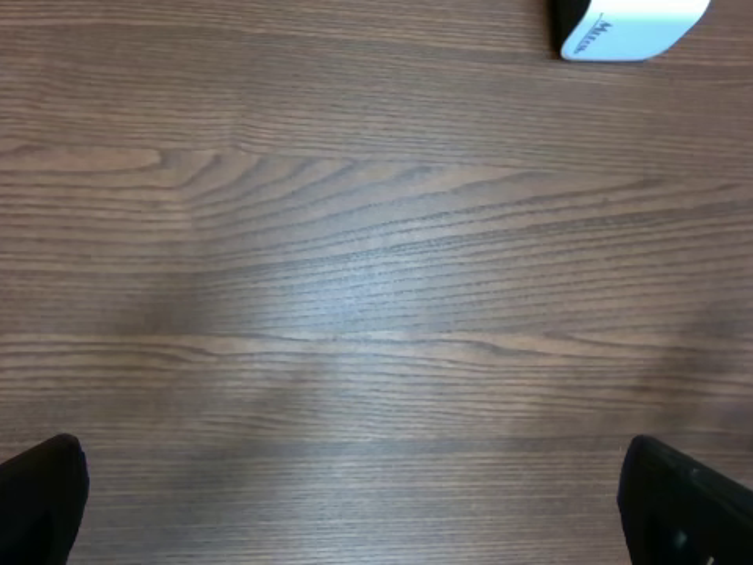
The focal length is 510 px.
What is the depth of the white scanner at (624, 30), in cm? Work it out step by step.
Physical size ~ 8.7 cm
Opposite edges: (559, 30), (687, 30)
Size in pixels = 687 - 559 = 128 px
Depth = focal length * physical size / size in pixels = 510 * 8.7 / 128 = 34.7 cm
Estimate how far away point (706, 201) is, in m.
0.396
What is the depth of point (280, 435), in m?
0.332
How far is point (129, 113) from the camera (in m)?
0.336
